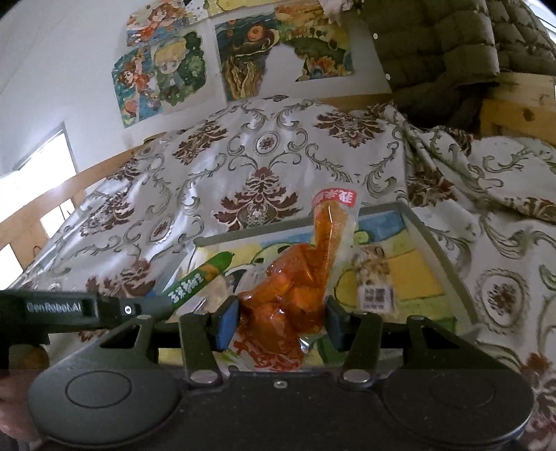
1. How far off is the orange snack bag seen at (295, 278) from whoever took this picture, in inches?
5.3 in
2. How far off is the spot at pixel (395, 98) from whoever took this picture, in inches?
25.8 in
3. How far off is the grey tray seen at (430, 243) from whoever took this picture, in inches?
10.5 in
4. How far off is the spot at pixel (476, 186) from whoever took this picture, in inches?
12.8 in
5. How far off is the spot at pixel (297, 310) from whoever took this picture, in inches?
5.0 in
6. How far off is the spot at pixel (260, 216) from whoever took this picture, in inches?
19.6 in
